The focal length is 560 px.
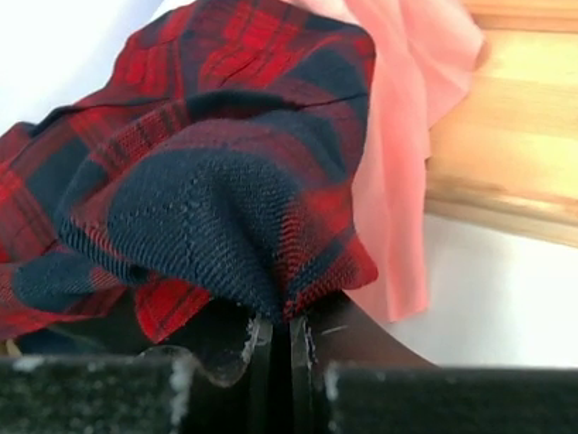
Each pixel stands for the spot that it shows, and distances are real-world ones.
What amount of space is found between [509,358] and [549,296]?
0.199ft

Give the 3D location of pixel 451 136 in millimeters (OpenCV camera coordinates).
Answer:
(161, -79, 551)

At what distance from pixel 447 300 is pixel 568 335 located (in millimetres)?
95

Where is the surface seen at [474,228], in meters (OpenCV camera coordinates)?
(0.166, 0.012, 0.496)

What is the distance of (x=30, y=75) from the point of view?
0.767 meters

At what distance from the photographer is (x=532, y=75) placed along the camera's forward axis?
55.2 cm

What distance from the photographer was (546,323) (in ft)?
1.404

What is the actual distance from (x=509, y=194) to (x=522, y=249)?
5.5 centimetres

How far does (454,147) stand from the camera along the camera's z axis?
1.774ft

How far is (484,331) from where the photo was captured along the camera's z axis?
1.451 ft

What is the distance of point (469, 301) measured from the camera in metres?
0.459

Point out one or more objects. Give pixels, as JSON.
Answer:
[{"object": "skirt", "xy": [208, 194]}]

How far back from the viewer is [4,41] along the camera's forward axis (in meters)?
0.730

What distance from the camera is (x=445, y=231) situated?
19.86 inches
